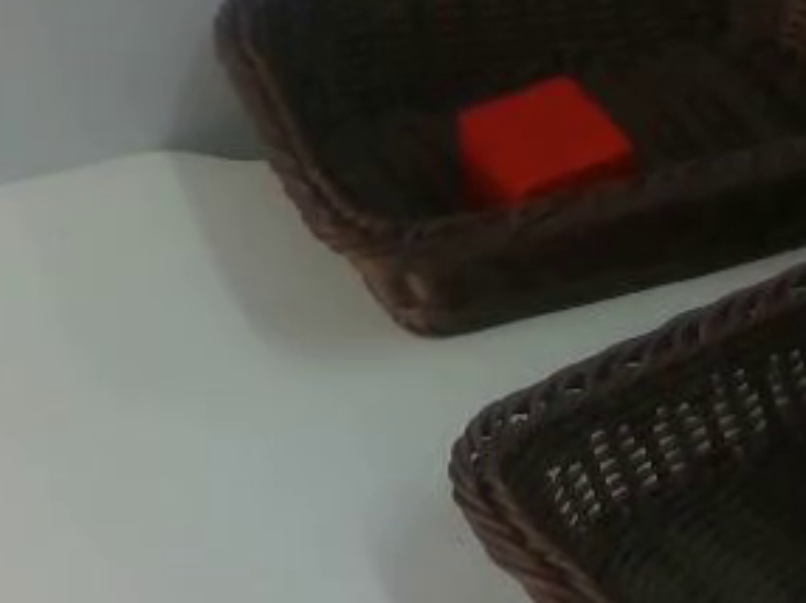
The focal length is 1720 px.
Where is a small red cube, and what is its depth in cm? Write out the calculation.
Pixel: (539, 139)
Edges: (463, 158), (613, 121)
Size in pixels = √((613 − 463)² + (158 − 121)²) = 154 px
Real size ≈ 5.8 cm
Depth = focal length × real size ÷ size in pixels = 1720 × 5.8 ÷ 154 = 64.8 cm
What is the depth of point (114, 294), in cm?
67.9
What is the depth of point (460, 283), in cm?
62.3
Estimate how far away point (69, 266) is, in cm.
69.3
